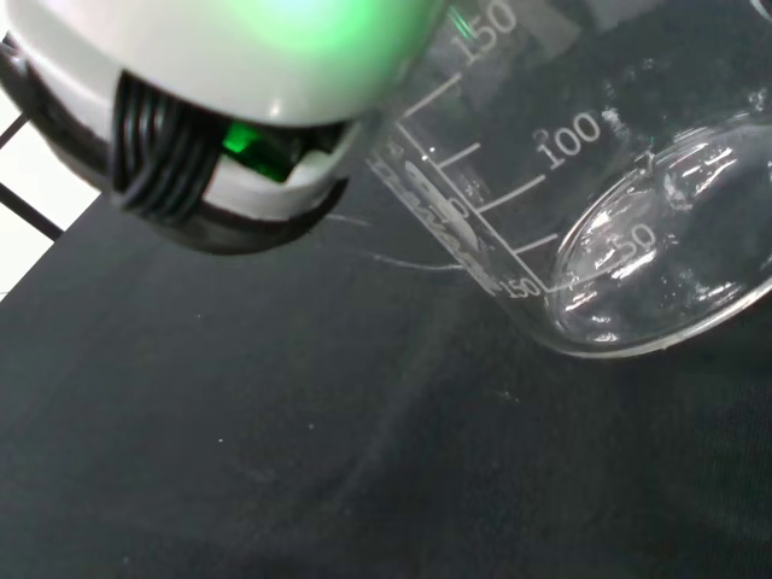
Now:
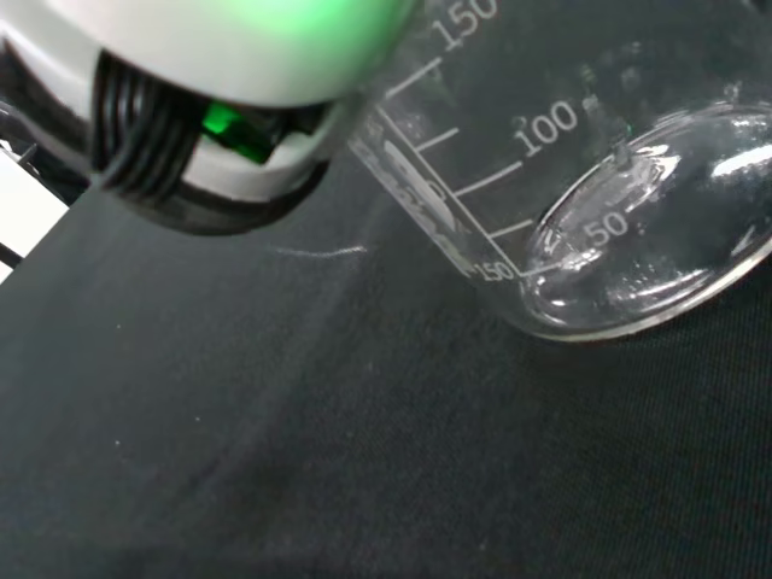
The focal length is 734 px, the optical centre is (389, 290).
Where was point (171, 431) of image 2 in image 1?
[282, 435]
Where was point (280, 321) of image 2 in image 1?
[390, 333]
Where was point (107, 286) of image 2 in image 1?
[174, 269]
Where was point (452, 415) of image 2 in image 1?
[616, 459]
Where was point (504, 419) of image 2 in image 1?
[678, 470]
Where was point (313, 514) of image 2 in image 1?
[467, 543]
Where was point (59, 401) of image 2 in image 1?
[141, 387]
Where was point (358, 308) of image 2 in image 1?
[482, 330]
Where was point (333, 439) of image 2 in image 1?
[477, 467]
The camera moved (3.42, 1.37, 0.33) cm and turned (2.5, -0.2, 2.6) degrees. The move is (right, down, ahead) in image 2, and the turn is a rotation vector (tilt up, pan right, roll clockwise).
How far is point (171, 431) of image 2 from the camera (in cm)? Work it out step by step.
In image 1: (282, 435)
Lens distortion: small
With the camera's turn undone = (282, 435) rotated by (-2.5, 0.2, -2.6) degrees = (291, 473)
Shift in x = 291 - 171 = 120 px
Pixels from centre = 291 - 389 = -98 px
Depth = (focal length · move right - pixels from centre · move ahead) / shift = (734 · 3.42 - (-98) · 0.33) / 120 = (2510.28 - (-32.34)) / 120 = 2542.62 / 120 = 21.2 cm
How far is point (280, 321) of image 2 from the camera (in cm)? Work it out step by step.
In image 1: (390, 333)
Lens distortion: small
With the camera's turn undone = (390, 333) rotated by (-2.5, 0.2, -2.6) degrees = (395, 365)
Shift in x = 395 - 280 = 115 px
Pixels from centre = 395 - 389 = 6 px
Depth = (focal length · move right - pixels from centre · move ahead) / shift = (734 · 3.42 - 6 · 0.33) / 115 = (2510.28 - 1.98) / 115 = 2508.3 / 115 = 21.8 cm
